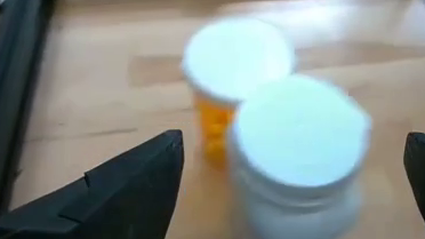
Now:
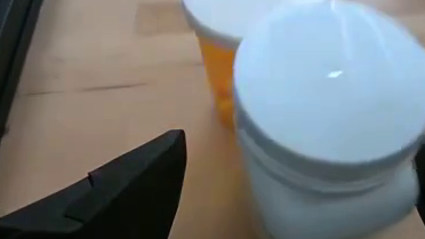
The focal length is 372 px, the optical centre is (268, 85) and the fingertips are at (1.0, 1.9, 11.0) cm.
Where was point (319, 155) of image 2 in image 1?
[293, 184]
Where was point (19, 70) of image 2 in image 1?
[28, 118]
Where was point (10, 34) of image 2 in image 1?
[19, 87]
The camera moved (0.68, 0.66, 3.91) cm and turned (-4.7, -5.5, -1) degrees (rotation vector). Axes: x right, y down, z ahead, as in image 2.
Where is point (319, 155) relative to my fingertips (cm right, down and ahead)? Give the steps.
Same point in image 1: (293, 184)
Lens distortion: small
Corrected for the turn = (293, 184) rotated by (4.7, 5.5, 1) degrees = (327, 154)
Shift in x = 327 - 319 = 8 px, too small to triangulate
Estimated depth: about 7.3 cm
Right of the camera = (x - centre x) * depth / focal length = (319 - 268) * 7.3 / 372 = 1.0 cm
Down from the camera = (y - centre y) * depth / focal length = (155 - 85) * 7.3 / 372 = 1.4 cm
Offset = (right, down, depth) - fingertips = (1.0, 1.4, 7.3) - (1.0, 1.9, 11.0) = (0.0, -0.5, -3.7) cm
Is that point where the fingertips would close? maybe
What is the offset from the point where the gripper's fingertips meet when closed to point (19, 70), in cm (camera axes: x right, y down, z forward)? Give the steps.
Same point in image 1: (28, 118)
Lens distortion: small
Corrected for the turn = (28, 118) rotated by (4.7, 5.5, 1) degrees = (76, 83)
Shift in x = 76 - 19 = 57 px
Pixels from centre = 76 - 268 = -192 px
Depth = (focal length * move right - pixels from centre * move ahead) / shift = (372 * 0.68 - (-192) * 3.91) / 57 = (252.96 - (-750.72)) / 57 = 1003.68 / 57 = 17.6 cm
Right of the camera: about -12.0 cm
Down from the camera: about -0.7 cm
Offset = (right, down, depth) - fingertips = (-12.0, -0.7, 17.6) - (1.0, 1.9, 11.0) = (-13.0, -2.6, 6.6) cm
Is that point where the fingertips would close? no
